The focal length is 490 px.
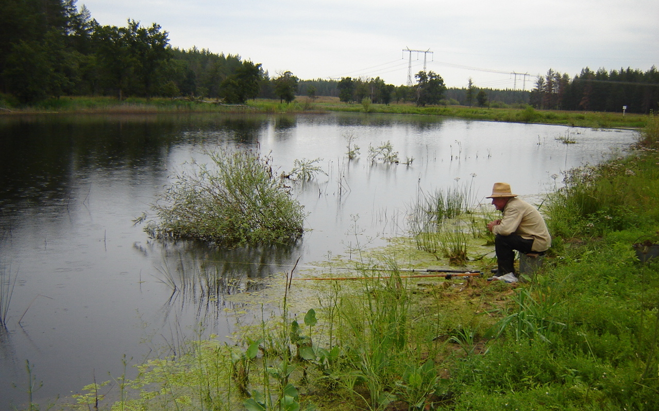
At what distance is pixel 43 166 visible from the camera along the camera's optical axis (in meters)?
17.0

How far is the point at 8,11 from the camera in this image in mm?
42531

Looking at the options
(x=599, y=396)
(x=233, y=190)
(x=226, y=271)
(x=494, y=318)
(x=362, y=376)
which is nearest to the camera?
(x=599, y=396)

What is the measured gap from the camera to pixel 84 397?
4.43 metres

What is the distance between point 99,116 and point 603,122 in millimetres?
49883

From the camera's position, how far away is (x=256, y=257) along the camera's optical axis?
8742mm

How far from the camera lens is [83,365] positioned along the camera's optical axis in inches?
199

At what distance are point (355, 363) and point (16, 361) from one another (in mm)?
3657

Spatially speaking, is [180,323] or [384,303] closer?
[384,303]

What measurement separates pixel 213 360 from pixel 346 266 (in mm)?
3569

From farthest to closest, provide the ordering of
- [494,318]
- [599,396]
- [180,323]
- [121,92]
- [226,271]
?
[121,92] → [226,271] → [180,323] → [494,318] → [599,396]

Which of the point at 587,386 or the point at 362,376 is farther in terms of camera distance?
the point at 362,376

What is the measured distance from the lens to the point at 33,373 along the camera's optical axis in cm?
489

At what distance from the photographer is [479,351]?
4070mm

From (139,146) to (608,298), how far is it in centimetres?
2317

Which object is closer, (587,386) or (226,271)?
(587,386)

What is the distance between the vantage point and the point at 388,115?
69812 mm

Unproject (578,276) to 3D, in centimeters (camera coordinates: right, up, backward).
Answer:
(254, -72, -499)

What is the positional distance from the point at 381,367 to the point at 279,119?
1920 inches

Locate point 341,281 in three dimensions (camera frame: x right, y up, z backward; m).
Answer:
(0.17, -1.12, -7.18)

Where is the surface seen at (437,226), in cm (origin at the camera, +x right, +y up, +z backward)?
(241, -46, -1085)

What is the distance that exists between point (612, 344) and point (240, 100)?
63.8m

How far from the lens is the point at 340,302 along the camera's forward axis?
4.79 meters
